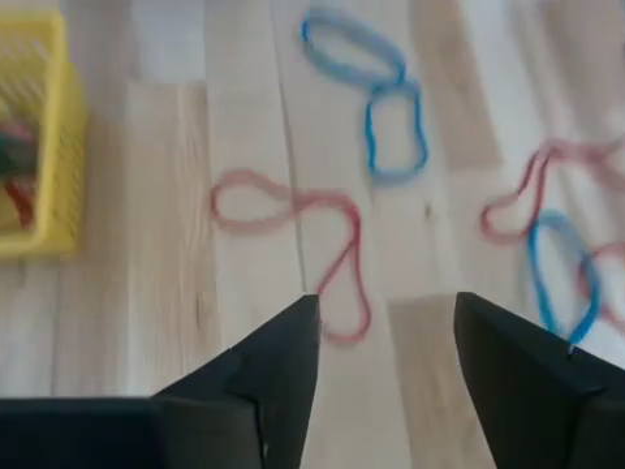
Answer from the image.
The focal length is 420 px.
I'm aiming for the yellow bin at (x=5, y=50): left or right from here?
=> Left.
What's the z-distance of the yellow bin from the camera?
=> 19.8 cm.
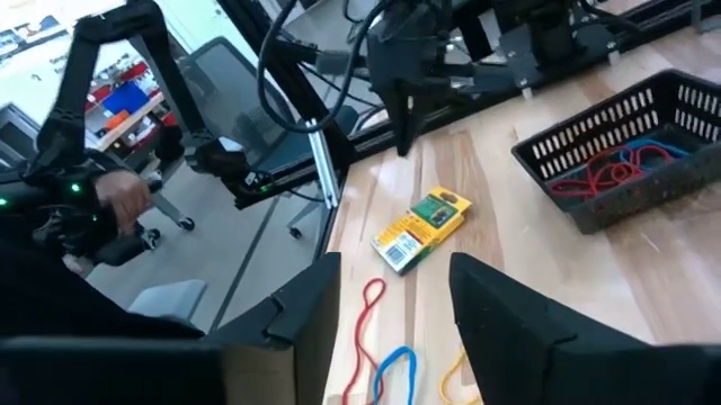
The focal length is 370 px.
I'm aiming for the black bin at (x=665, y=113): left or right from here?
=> Right.
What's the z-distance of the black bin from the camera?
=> 34.6 cm.
